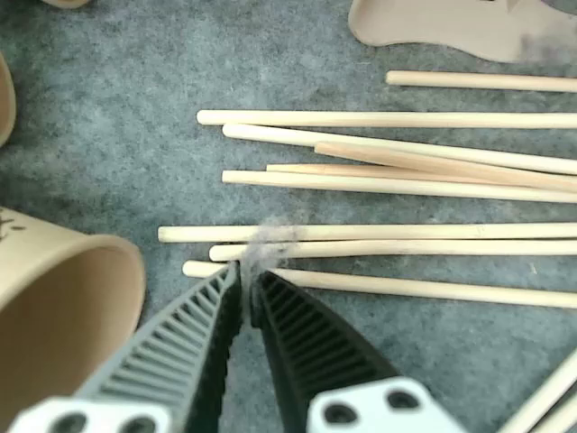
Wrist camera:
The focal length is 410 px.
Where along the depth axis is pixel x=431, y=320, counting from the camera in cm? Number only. 13.9
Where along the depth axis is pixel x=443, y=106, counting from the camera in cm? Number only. 14.6
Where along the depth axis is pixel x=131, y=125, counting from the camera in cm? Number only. 14.0
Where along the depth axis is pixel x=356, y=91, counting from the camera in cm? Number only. 14.5
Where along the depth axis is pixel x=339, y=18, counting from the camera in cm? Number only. 14.7
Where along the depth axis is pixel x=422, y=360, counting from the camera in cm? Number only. 13.8
